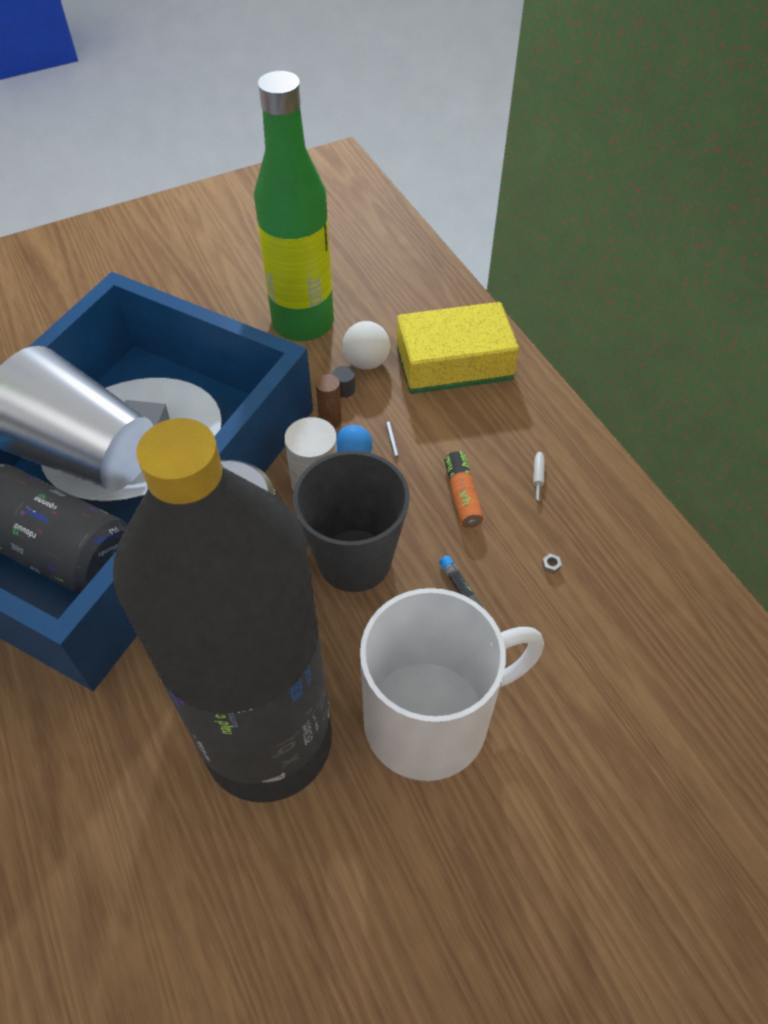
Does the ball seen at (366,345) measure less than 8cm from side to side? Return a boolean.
True
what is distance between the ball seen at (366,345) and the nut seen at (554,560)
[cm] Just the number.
25.1
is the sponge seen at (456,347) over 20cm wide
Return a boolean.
False
